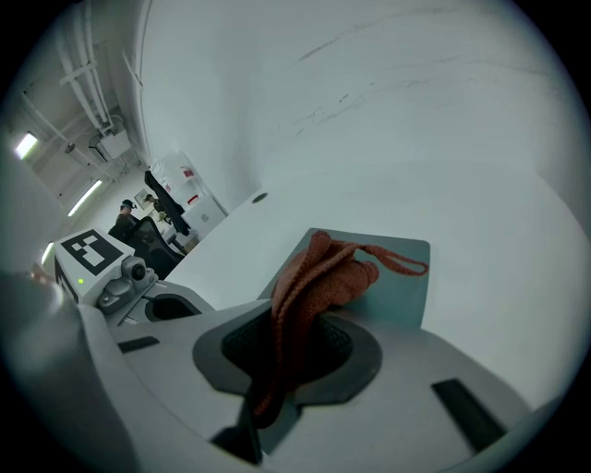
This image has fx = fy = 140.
Pick the farther one: the spot at (239, 237) or the spot at (415, 279). spot at (239, 237)
Estimate the real-world distance between the limp rust-red knitted cloth located at (325, 276) and the spot at (238, 178). Report lengths in centimetres. 74.2
Is the limp rust-red knitted cloth located at (325, 276) at a shallower depth than the spot at (391, 195)? Answer yes or no. yes
How far does the spot at (238, 178) lie from the point of view of this shot in centimetres? 68.2
Is the spot at (292, 296) nearer the camera than the spot at (295, 172) is? Answer yes or no. yes
Please estimate how far the spot at (292, 296) lies from the spot at (415, 279). Report lengths in centimetres. 10.1
depth from camera for the spot at (278, 296)
Report lengths in centimetres. 8.6
